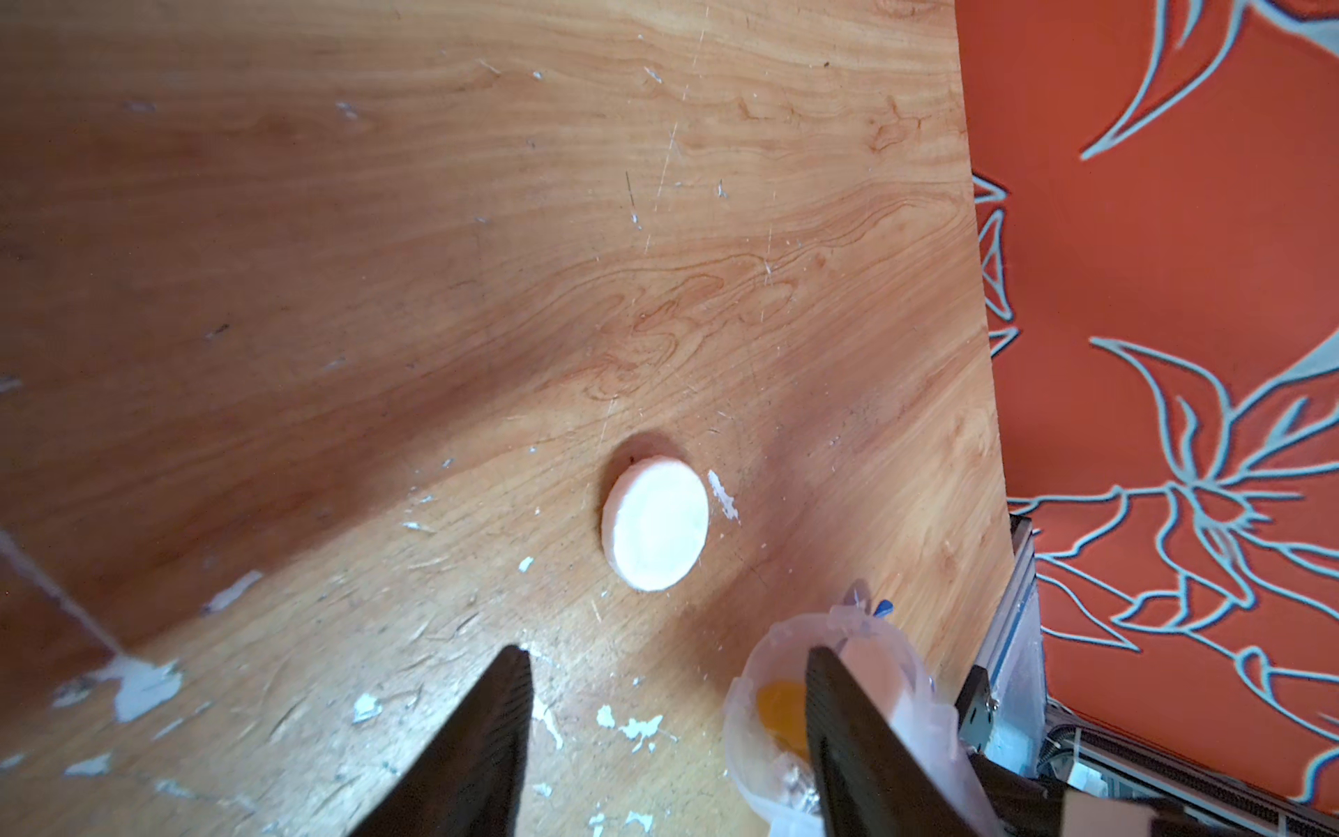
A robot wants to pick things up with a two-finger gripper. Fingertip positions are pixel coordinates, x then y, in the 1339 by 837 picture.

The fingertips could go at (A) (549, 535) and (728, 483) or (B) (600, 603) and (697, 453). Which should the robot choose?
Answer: B

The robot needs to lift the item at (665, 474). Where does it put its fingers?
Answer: [[626, 617], [678, 431]]

